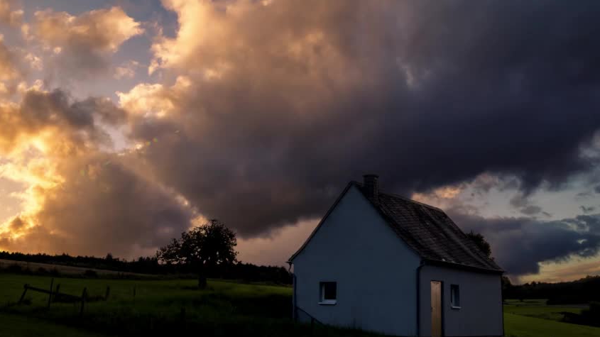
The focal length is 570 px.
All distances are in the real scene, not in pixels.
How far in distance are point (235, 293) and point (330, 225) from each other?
22349 millimetres

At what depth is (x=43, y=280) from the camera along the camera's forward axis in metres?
66.2

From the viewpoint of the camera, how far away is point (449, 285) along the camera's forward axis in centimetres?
3731

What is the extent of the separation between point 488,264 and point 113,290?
36810 mm

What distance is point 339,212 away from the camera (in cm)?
3852

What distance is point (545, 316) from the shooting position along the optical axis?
3244 inches

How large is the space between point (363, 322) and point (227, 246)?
4354 cm

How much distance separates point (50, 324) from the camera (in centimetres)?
3019

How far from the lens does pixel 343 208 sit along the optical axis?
126ft

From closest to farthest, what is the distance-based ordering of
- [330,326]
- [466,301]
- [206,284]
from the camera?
[330,326] → [466,301] → [206,284]

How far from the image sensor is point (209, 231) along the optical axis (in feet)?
252

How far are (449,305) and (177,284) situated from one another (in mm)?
48524

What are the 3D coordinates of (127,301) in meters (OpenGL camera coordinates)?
(-12.73, -9.89, -40.65)

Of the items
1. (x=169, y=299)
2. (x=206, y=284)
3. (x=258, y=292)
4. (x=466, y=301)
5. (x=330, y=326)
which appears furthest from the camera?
(x=206, y=284)

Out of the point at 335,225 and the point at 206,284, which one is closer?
the point at 335,225

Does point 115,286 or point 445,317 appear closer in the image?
point 445,317

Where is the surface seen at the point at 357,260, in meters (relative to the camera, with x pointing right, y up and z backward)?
(3.65, -5.94, -36.85)

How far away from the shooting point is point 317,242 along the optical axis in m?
39.0

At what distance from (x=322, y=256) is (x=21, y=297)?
21.2 m

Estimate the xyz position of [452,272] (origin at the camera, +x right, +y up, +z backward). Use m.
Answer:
(9.86, -6.84, -37.82)

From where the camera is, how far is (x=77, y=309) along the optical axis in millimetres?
33702

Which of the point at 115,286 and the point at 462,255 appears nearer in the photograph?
the point at 462,255

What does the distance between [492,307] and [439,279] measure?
29.9 ft
